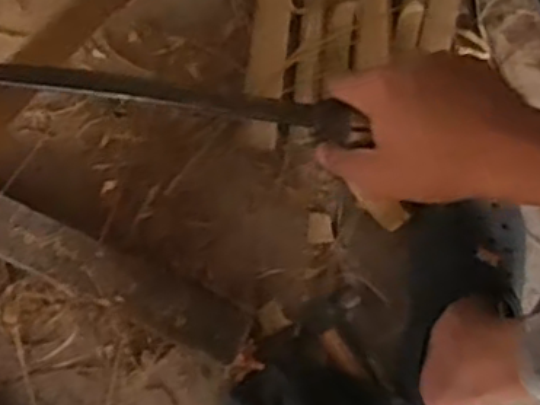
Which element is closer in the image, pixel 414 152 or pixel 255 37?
pixel 414 152

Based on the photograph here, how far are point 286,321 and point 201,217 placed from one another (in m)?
0.142

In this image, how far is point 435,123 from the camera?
449 mm

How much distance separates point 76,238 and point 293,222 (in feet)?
0.783

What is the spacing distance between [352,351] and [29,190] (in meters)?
0.391

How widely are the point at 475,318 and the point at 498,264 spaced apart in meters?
0.068

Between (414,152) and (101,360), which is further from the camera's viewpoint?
(101,360)

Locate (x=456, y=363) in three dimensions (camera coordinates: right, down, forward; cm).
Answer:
(16.9, 14.9, 80.0)

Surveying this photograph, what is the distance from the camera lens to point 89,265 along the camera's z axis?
83.4cm

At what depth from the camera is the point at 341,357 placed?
0.882m

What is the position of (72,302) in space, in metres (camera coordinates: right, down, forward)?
(-0.214, 0.108, 0.863)

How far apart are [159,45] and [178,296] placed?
29.3 cm

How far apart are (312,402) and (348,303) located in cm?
12.3

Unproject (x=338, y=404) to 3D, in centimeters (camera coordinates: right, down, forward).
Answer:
(6.5, 20.3, 85.0)

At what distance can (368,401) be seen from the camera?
865 millimetres

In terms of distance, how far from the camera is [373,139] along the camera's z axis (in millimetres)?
472

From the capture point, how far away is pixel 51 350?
84.9cm

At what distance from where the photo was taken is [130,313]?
865 millimetres

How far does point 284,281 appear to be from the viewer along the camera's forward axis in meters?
0.878

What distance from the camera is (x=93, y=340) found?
33.80 inches
